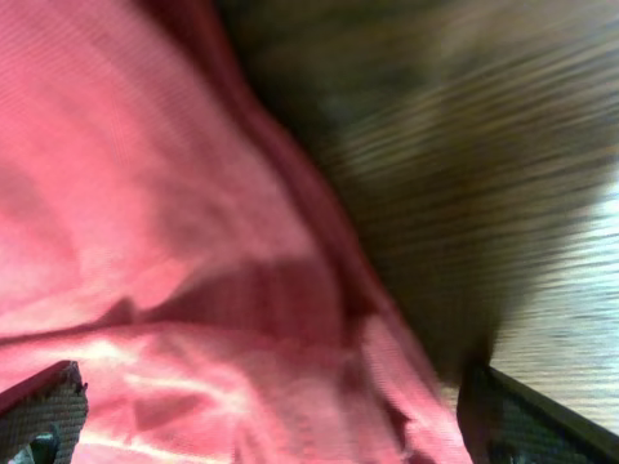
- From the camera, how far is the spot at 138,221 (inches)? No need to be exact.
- 4 in
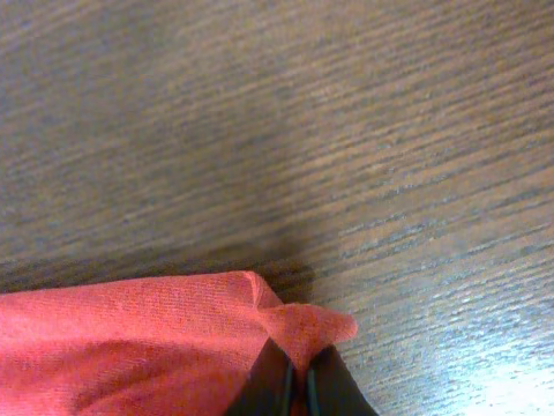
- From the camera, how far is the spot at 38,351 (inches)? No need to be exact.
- 4 in
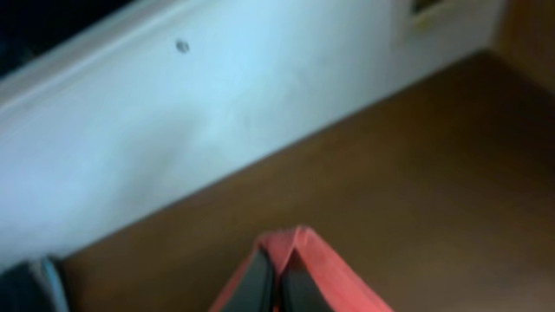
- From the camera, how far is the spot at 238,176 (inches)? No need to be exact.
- 27 in
